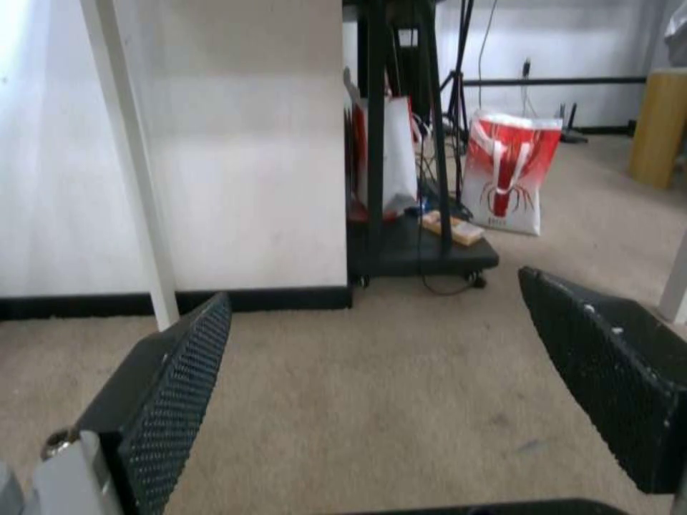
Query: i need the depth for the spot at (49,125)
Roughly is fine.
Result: 738 millimetres
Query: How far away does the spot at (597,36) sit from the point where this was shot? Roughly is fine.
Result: 2681 millimetres
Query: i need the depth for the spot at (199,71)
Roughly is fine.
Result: 715 millimetres
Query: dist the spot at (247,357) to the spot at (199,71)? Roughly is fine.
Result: 466 millimetres
